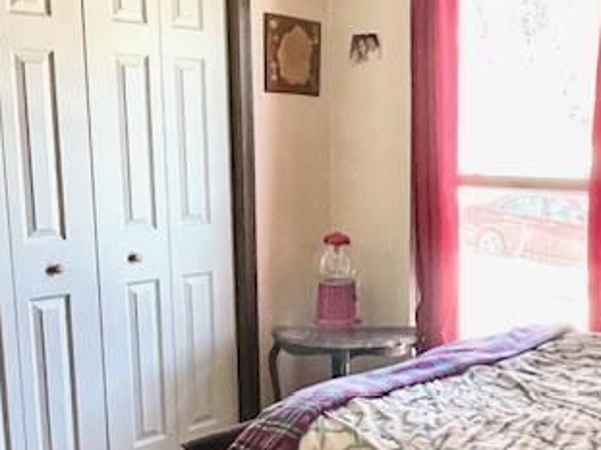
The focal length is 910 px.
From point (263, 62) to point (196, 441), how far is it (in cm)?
184

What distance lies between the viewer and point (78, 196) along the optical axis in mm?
3158

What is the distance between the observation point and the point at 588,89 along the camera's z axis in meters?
3.10

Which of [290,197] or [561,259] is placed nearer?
[561,259]

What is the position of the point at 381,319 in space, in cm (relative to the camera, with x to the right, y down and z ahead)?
(34, 40, 380)

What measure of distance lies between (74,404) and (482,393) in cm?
151

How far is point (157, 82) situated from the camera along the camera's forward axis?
3376 mm

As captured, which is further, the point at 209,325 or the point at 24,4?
the point at 209,325

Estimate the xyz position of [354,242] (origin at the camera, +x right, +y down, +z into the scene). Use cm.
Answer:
(23, 8, 389)

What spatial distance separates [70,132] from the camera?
3129 mm

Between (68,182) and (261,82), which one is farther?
(261,82)

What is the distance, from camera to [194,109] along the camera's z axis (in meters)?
3.50

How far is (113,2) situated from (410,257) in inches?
56.6

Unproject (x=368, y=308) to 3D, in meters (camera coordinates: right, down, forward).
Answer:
(0.29, 0.36, 3.85)

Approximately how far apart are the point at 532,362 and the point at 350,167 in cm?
146

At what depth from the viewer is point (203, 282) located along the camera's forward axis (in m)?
3.57

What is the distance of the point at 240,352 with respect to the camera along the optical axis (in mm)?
3698

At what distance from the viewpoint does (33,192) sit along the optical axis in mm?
3054

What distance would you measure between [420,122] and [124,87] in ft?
3.55

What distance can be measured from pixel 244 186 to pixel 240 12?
25.7 inches

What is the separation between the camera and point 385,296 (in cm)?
378
